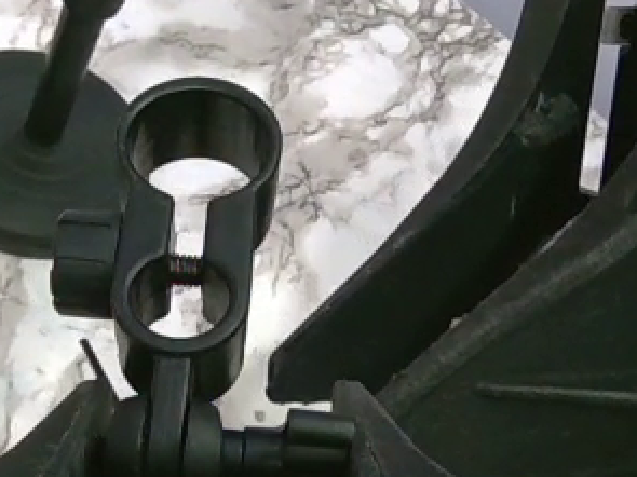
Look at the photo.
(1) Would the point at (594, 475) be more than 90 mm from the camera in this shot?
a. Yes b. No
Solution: a. Yes
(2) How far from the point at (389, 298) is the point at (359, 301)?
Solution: 7 mm
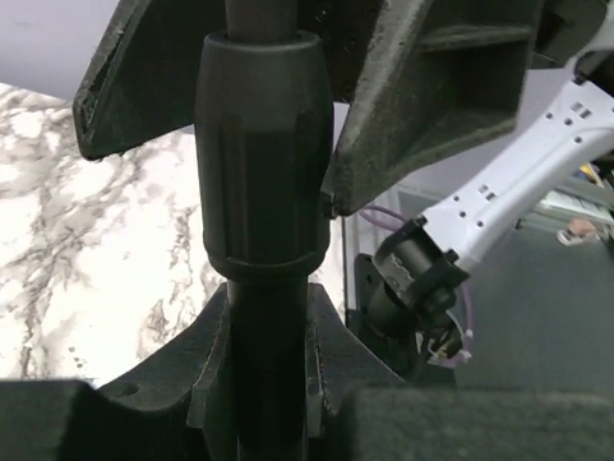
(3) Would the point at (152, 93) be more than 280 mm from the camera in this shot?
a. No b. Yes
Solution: a. No
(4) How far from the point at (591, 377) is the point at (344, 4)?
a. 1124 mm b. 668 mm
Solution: b. 668 mm
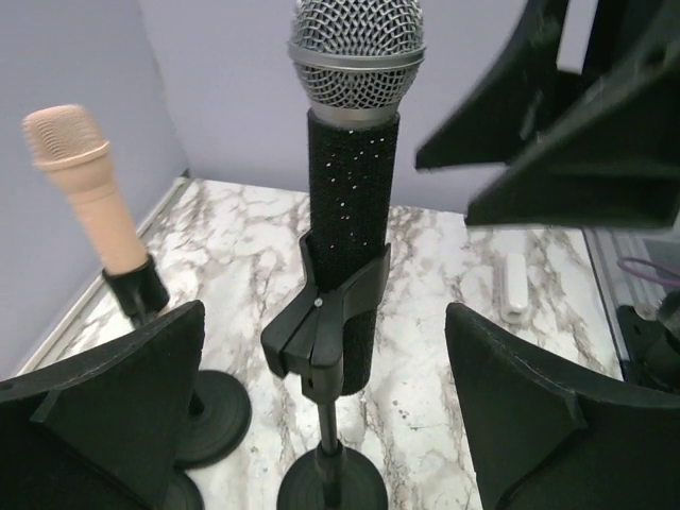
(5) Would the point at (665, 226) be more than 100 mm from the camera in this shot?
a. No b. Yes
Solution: b. Yes
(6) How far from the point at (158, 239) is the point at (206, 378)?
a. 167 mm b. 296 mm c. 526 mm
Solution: b. 296 mm
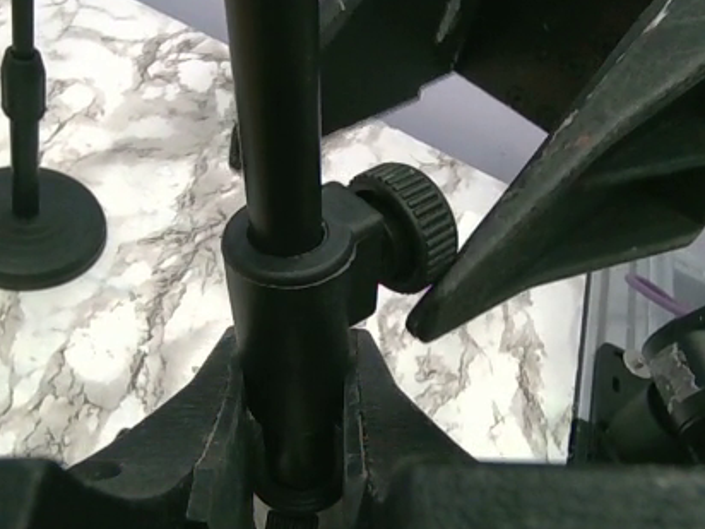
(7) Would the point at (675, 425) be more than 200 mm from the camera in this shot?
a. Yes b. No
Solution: a. Yes
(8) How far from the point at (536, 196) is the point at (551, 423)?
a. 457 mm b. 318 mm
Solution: a. 457 mm
